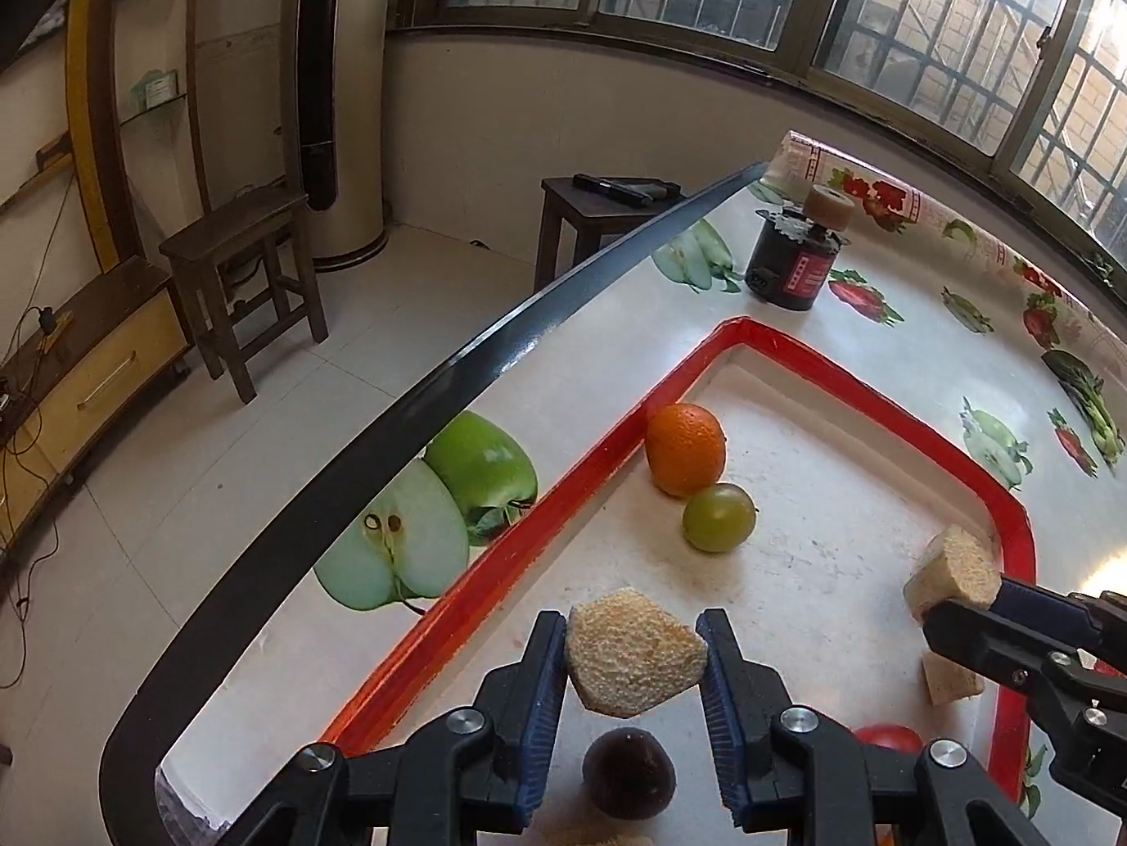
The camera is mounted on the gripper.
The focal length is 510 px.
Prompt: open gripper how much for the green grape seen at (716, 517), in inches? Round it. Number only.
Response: 1

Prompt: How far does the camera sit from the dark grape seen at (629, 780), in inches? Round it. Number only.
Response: 5

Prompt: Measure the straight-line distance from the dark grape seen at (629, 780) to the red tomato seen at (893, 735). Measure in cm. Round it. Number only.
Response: 9

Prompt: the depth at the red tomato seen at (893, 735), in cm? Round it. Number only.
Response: 13

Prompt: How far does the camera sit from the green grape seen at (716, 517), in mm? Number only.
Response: 181

